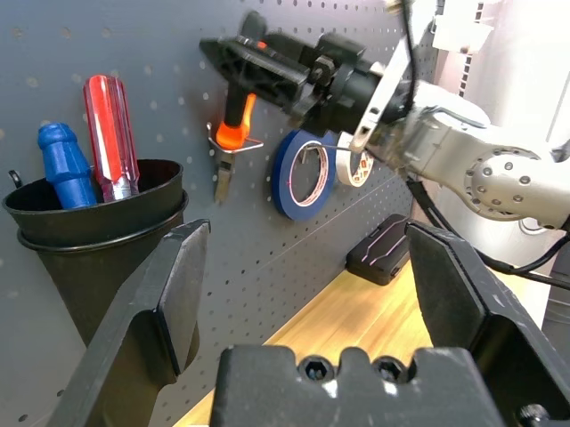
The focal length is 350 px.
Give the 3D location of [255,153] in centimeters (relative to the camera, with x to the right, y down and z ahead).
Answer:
(-3.1, -6.3, 36.3)

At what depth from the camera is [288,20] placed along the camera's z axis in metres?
0.348

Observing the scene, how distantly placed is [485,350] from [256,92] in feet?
0.691

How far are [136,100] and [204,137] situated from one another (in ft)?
0.221

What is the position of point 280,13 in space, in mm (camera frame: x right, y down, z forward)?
(-5, -193, 337)

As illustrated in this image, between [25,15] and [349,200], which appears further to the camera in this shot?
[349,200]

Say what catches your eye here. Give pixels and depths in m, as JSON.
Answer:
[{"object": "orange-and-black pliers", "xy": [233, 134], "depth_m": 0.285}, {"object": "blue tape roll", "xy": [297, 174], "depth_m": 0.426}]

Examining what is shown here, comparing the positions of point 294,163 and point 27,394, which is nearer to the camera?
point 27,394

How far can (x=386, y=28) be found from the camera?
1.647 feet

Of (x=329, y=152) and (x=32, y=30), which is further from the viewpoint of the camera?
(x=329, y=152)

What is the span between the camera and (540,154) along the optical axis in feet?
0.710

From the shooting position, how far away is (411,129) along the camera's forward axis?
0.776 feet

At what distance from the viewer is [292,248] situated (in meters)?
0.465

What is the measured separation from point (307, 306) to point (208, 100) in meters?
0.349

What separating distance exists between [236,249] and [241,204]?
0.050 m

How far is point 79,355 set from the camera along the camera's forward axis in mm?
271

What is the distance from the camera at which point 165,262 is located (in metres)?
0.096

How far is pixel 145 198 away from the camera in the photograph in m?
0.165
